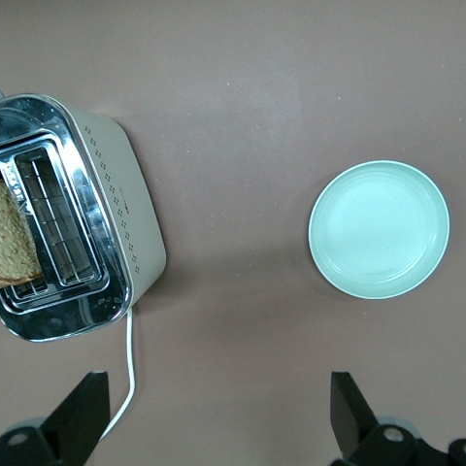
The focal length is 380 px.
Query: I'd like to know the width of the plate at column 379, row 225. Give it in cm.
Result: approx. 20 cm
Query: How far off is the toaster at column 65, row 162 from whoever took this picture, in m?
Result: approx. 0.37 m
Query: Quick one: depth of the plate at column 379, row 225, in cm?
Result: approx. 55 cm
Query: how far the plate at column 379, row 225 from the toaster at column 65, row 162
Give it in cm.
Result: approx. 42 cm
